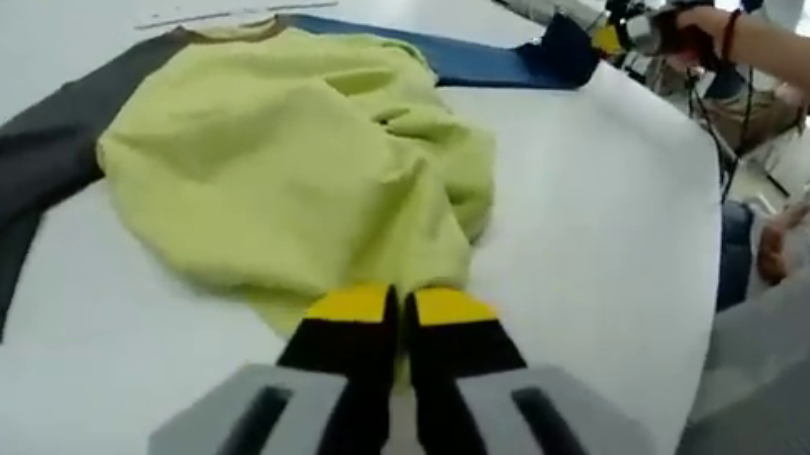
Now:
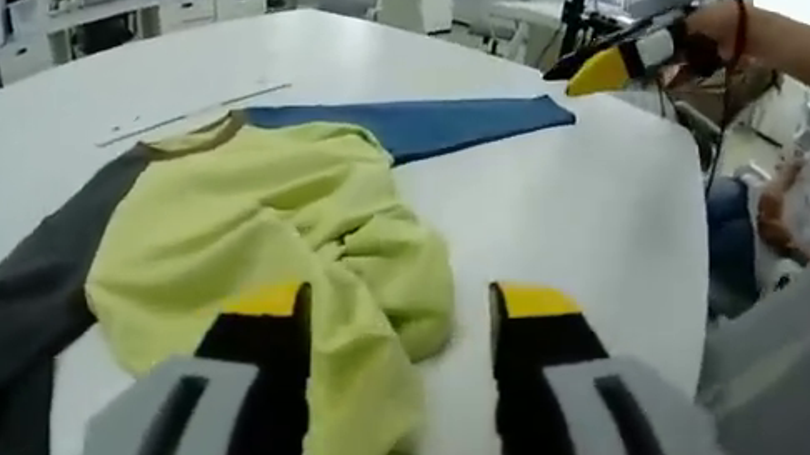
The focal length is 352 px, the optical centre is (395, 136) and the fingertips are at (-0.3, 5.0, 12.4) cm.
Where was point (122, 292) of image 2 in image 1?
[139, 149]
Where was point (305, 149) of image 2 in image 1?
[352, 51]
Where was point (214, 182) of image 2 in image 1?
[256, 65]
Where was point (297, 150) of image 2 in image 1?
[344, 51]
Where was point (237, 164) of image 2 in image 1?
[281, 54]
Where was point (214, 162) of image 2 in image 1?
[257, 50]
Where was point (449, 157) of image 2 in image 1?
[488, 91]
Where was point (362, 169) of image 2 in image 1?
[409, 74]
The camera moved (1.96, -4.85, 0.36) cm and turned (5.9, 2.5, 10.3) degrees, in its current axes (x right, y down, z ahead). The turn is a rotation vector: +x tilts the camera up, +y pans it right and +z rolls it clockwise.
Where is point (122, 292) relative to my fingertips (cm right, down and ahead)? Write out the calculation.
In image 1: (139, 149)
Lens distortion: too large to triangulate
Depth by eye ≈ 16.2 cm
Right of the camera ≈ -18.0 cm
Down from the camera ≈ 10.3 cm
Offset = (right, down, depth) − fingertips = (-18.0, 10.3, 16.2) − (-0.3, 5.0, 12.4) = (-17.7, 5.3, 3.8) cm
Between the fingers? no
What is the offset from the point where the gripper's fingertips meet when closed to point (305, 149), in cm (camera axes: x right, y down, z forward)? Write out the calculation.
In image 1: (352, 51)
Lens distortion: small
Corrected for the turn = (352, 51) rotated by (-5.9, -2.5, -10.3) degrees = (326, 98)
Disparity in y = 98 − 149 = -51 px
Pixels from centre = 98 − 136 = -38 px
Depth = (focal length × move down − pixels from centre × move ahead) / disparity = (352 × (-4.85) − (-38) × 0.36) / (-51) = (-1707.2 − (-13.68)) / (-51) = -1693.52 / (-51) = 33.2 cm
Right of the camera ≈ -8.7 cm
Down from the camera ≈ 1.3 cm
Offset = (right, down, depth) − fingertips = (-8.7, 1.3, 33.2) − (-0.3, 5.0, 12.4) = (-8.4, -3.7, 20.8) cm
Between the fingers? no
